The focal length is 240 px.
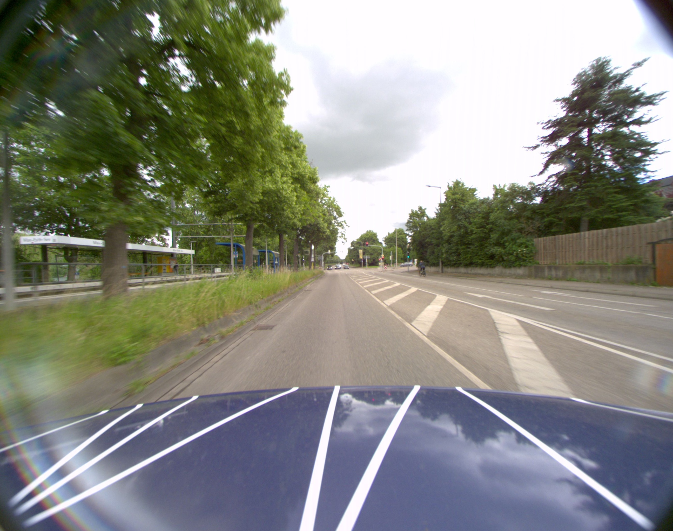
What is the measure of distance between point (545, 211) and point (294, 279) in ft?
57.4

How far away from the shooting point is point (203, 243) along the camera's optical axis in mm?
37592

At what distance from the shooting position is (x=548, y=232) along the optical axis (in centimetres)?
1628

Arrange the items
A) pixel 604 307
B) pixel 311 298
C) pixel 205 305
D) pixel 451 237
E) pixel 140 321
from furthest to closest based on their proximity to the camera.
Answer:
1. pixel 451 237
2. pixel 311 298
3. pixel 604 307
4. pixel 205 305
5. pixel 140 321

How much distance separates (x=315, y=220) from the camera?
23707 millimetres

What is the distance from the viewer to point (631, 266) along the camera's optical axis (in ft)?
36.4

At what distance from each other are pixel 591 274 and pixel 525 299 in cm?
624

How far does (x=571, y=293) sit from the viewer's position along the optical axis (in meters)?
10.9

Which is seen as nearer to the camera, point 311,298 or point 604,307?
point 604,307

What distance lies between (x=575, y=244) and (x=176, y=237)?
63.6ft

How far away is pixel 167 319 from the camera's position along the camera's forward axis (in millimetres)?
4790

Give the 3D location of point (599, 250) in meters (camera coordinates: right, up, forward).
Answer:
(13.77, 0.92, 12.43)

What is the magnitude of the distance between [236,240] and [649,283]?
45.7 m

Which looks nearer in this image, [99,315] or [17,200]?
[99,315]

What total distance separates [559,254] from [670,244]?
4868 millimetres

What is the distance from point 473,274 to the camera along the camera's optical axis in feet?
77.4

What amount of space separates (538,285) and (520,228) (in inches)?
244

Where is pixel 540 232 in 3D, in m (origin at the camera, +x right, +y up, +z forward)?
(14.56, 2.59, 16.98)

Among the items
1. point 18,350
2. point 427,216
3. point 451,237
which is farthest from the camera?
point 427,216

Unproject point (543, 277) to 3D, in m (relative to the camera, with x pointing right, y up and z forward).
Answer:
(13.53, -0.64, 15.53)

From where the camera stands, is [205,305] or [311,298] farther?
[311,298]

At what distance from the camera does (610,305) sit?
8.04 metres

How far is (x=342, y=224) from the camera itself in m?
35.9
